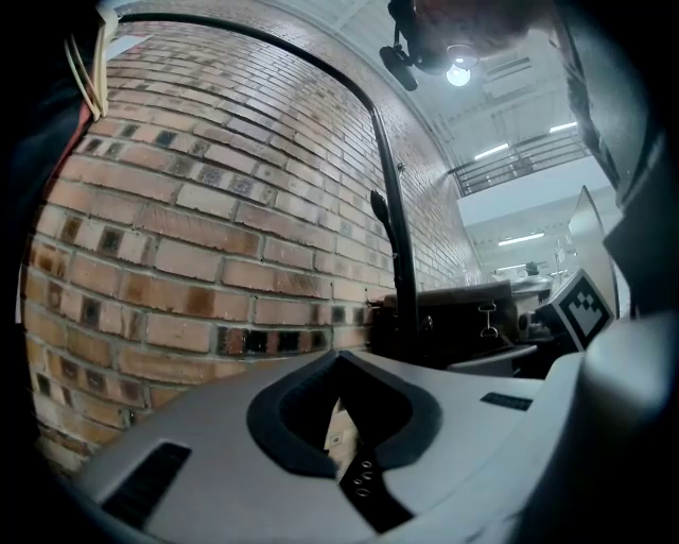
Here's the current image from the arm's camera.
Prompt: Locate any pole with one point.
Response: [395, 223]

